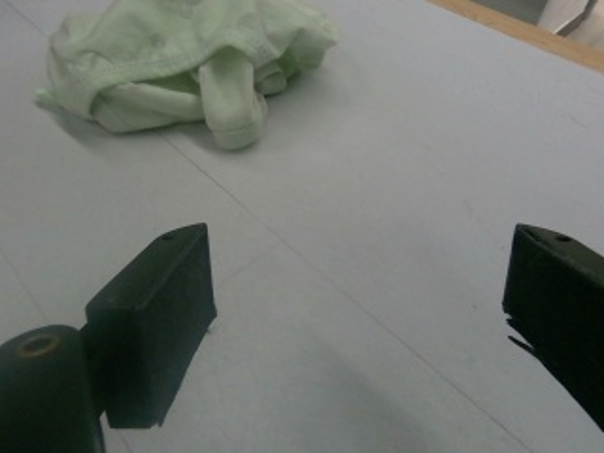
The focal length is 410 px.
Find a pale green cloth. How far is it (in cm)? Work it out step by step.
Position in the image: (165, 61)
Edge pixels: (48, 74), (293, 74)
Size in the image = 293 − 48 = 245 px
True size ≈ 13.6 cm
Distance = focal length × true size / size in the image = 410 × 13.6 / 245 = 22.8 cm
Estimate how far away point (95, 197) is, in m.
0.195
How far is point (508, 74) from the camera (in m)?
0.308
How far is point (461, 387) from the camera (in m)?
0.151
